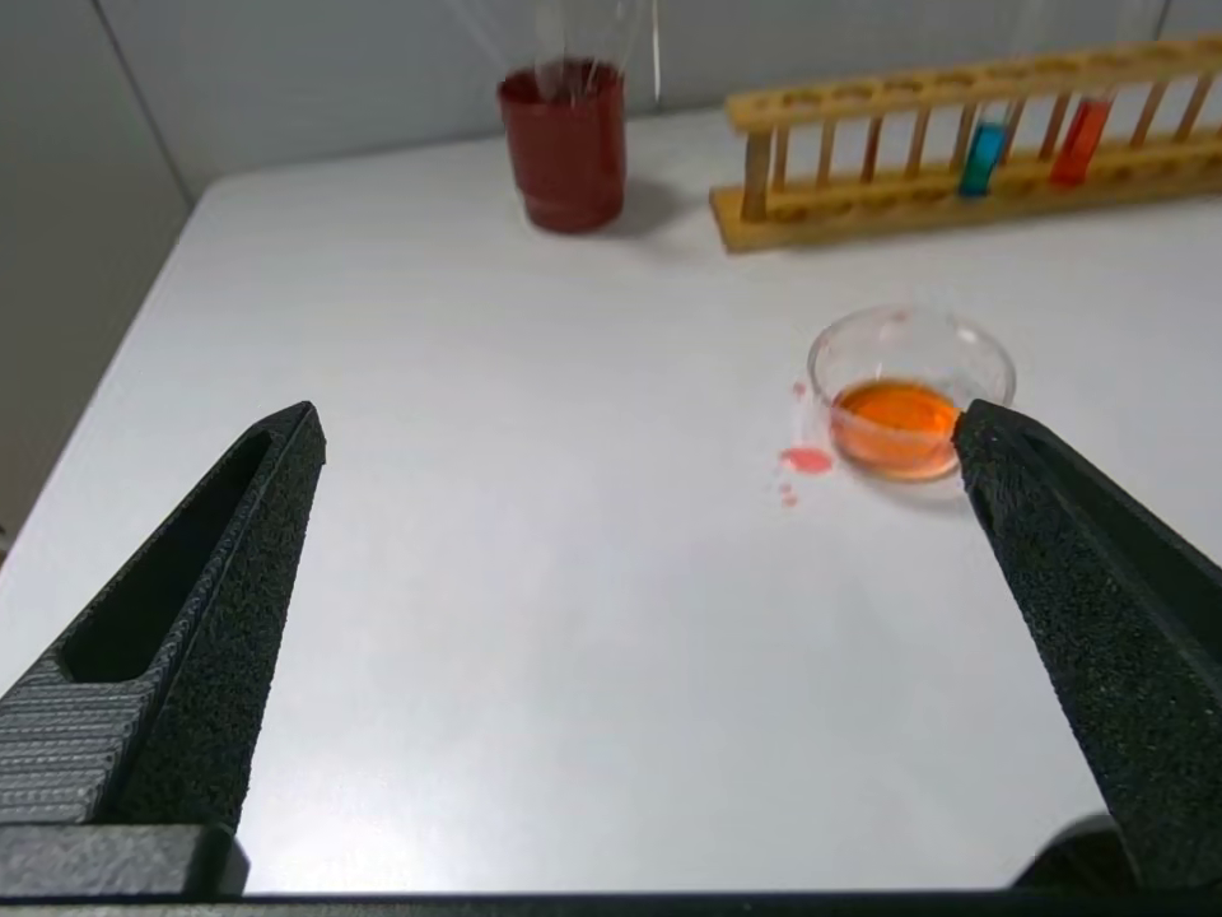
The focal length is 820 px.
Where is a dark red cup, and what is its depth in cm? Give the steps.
Position in the image: (567, 131)
Edge pixels: (558, 82), (590, 229)
Apparent size = sqrt((590 - 558)**2 + (229 - 82)**2) = 150 px
Actual size ~ 9.9 cm
Depth = focal length * actual size / apparent size = 820 * 9.9 / 150 = 54.1 cm
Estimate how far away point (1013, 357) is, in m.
0.42
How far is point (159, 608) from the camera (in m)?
0.09
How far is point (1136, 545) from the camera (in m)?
0.09
